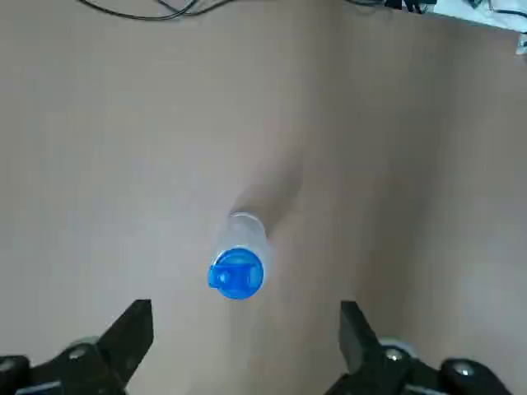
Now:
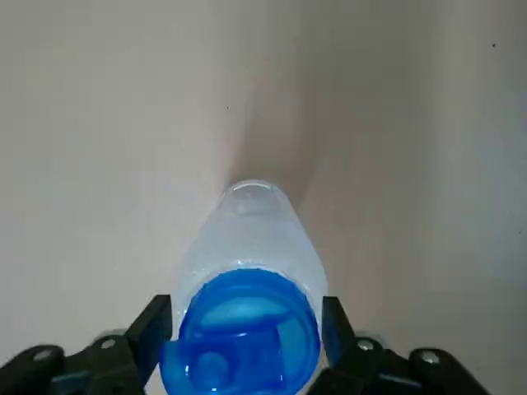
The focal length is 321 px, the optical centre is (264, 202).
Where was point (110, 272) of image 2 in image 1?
[150, 249]
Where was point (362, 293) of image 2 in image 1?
[296, 293]
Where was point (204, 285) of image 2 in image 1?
[227, 250]
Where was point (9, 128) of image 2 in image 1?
[116, 154]
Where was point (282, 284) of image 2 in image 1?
[254, 255]
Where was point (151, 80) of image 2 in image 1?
[203, 146]
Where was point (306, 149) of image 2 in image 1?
[280, 202]
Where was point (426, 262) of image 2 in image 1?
[337, 283]
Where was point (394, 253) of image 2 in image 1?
[319, 273]
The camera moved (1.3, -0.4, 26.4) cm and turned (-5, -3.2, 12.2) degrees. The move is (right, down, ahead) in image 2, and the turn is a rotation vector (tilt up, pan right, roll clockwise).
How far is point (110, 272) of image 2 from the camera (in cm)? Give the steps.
In image 1: (150, 249)
Lens distortion: small
Corrected for the turn = (150, 249) rotated by (5, 3.2, -12.2) degrees = (180, 241)
Parallax in x = 180 − 110 = 70 px
Pixels from centre = 180 − 264 = -84 px
Depth = (focal length × move right − pixels from centre × move ahead) ÷ parallax = (321 × 1.3 − (-84) × 26.4) ÷ 70 = (417.3 − (-2217.6)) ÷ 70 = 2634.9 ÷ 70 = 37.6 cm
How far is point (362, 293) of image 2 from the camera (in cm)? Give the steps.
In image 1: (296, 293)
Lens distortion: small
Corrected for the turn = (296, 293) rotated by (5, 3.2, -12.2) degrees = (329, 254)
Parallax in y = 254 − 293 = -39 px
Pixels from centre = 254 − 202 = 52 px
Depth = (focal length × move down − pixels from centre × move ahead) ÷ parallax = (321 × (-0.4) − 52 × 26.4) ÷ (-39) = (-128.4 − 1372.8) ÷ (-39) = -1501.2 ÷ (-39) = 38.5 cm
